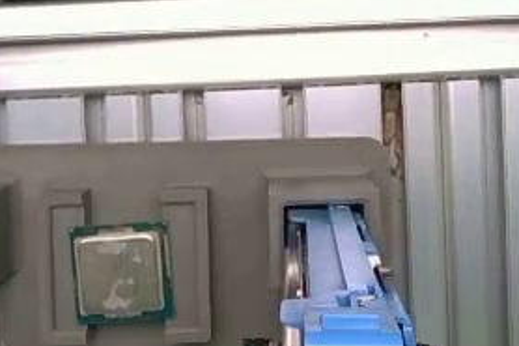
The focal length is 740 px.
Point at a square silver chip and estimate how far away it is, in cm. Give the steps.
Location: (120, 262)
Endpoints: (74, 276), (166, 270)
Apparent size = √((166 − 74)² + (276 − 270)²) = 92 px
Actual size ≈ 3.5 cm
Depth = focal length × actual size / apparent size = 740 × 3.5 / 92 = 28.2 cm
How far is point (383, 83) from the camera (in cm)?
30.1
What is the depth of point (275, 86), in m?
0.298
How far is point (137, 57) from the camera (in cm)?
29.7
